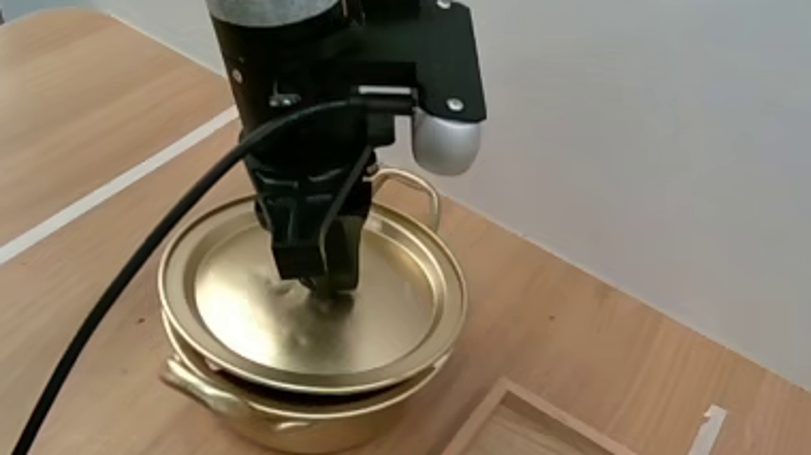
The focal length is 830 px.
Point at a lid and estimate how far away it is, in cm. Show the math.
Pixel: (261, 327)
Endpoints: (160, 292), (465, 303)
Apparent size = √((465 - 160)² + (303 - 292)²) = 305 px
Physical size ≈ 16.8 cm
Depth = focal length × physical size / apparent size = 830 × 16.8 / 305 = 45.7 cm
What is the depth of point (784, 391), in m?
0.59
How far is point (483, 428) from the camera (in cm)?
50.4
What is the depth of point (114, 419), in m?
0.47
